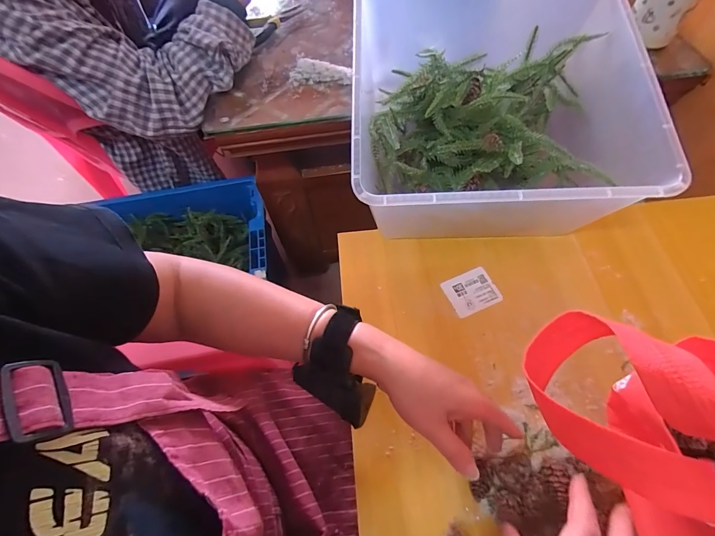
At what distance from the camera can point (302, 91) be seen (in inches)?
21.99

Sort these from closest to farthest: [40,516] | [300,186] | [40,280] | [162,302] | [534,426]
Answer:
[40,516] < [40,280] < [162,302] < [534,426] < [300,186]

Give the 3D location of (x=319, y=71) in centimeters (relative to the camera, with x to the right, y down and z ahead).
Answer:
(-6.2, -32.3, 57.2)

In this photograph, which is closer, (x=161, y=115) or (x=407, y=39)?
(x=407, y=39)

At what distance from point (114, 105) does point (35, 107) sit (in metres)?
0.191

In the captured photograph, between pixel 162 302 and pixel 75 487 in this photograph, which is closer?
pixel 75 487

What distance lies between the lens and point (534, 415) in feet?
1.131

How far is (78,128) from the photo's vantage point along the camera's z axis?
64.5 cm

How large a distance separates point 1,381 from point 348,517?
0.343 meters

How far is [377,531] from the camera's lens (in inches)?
13.43

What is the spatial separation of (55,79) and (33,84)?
3.0 cm

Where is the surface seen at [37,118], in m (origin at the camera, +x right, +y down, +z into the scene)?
(-0.549, -0.257, 0.597)

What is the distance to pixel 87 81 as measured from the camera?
0.493 metres

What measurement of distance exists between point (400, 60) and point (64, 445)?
1.821 ft

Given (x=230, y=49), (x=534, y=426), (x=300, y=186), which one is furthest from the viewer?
(x=300, y=186)

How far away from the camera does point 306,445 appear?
399mm

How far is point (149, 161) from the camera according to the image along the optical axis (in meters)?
0.753

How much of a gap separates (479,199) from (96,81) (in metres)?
0.554

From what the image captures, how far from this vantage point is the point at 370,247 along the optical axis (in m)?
0.439

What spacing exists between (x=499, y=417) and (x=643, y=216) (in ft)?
1.149

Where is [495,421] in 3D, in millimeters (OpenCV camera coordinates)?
(116, 129, 293)

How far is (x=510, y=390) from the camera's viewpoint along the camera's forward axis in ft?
1.171
